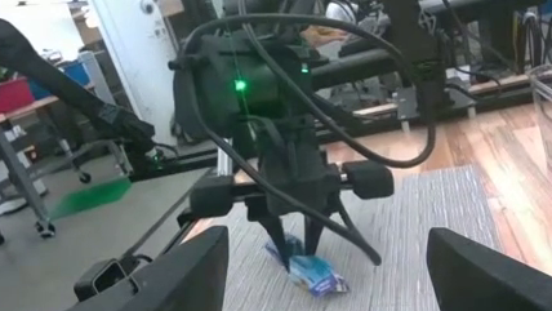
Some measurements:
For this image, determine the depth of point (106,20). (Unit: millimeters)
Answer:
3626 mm
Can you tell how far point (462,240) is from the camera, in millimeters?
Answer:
94 mm
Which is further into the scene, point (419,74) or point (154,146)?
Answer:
point (154,146)
